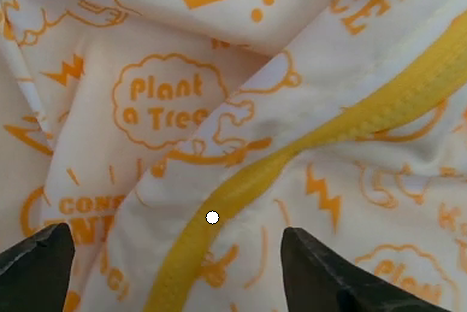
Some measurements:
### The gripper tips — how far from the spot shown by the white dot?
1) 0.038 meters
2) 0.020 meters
2

